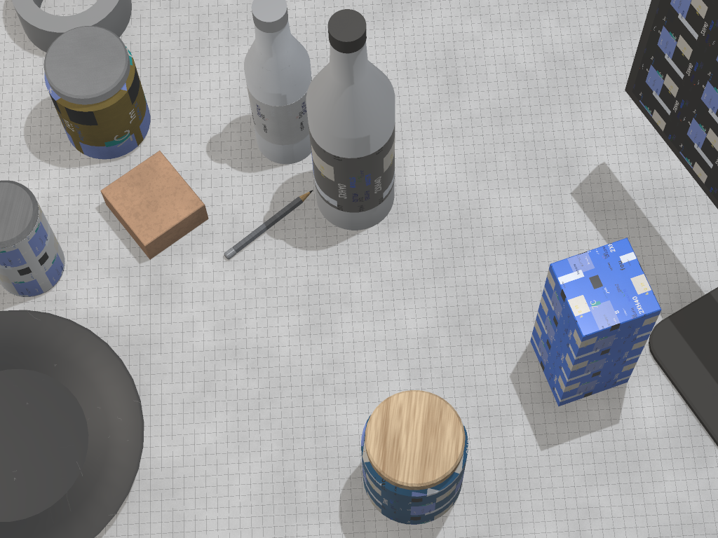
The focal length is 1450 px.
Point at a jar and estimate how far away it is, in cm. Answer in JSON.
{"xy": [97, 92], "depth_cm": 132.1}
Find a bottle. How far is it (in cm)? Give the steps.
Position in the image: (352, 129)
Endpoints: (308, 119), (394, 119)
Apparent size = 394 - 308 = 86 px
Physical size ≈ 7.3 cm
Distance from the camera = focal length * physical size / apparent size = 1450 * 7.3 / 86 = 123.1 cm
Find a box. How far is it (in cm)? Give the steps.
Position in the image: (155, 204)
Endpoints: (131, 170), (179, 238)
Apparent size = sqrt((179 - 131)^2 + (238 - 170)^2) = 83 px
Physical size ≈ 8.0 cm
Distance from the camera = focal length * physical size / apparent size = 1450 * 8.0 / 83 = 139.8 cm
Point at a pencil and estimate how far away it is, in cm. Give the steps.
Position in the image: (266, 225)
Endpoints: (226, 256), (312, 190)
Apparent size = sqrt((312 - 226)^2 + (256 - 190)^2) = 108 px
Physical size ≈ 10.7 cm
Distance from the camera = focal length * physical size / apparent size = 1450 * 10.7 / 108 = 143.7 cm
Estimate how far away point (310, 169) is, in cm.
142.2
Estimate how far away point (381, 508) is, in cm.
126.4
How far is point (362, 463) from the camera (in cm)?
122.0
